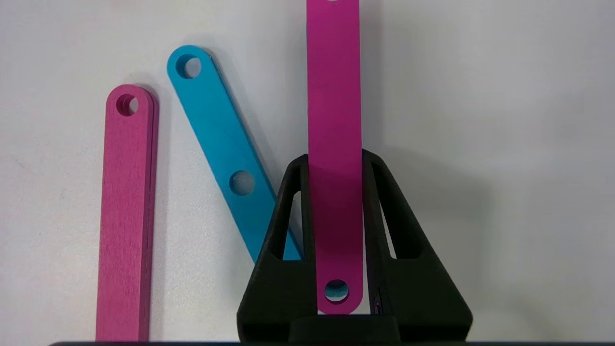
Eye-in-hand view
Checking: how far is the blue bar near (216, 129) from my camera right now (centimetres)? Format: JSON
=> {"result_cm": 12.4}
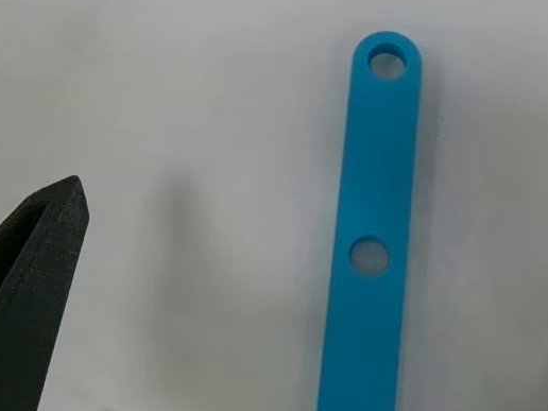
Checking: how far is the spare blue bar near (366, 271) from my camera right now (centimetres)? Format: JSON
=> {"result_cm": 17.0}
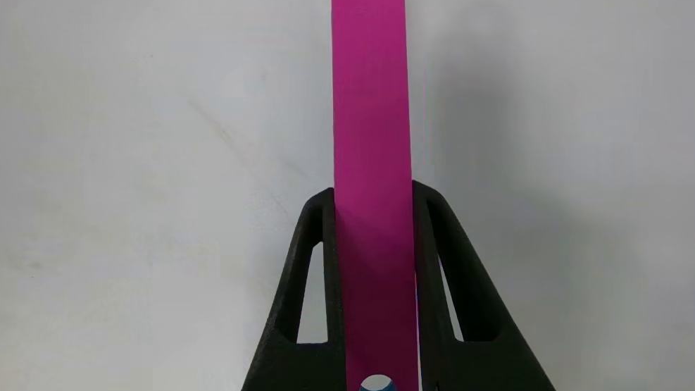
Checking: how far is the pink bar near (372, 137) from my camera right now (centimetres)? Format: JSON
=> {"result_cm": 11.6}
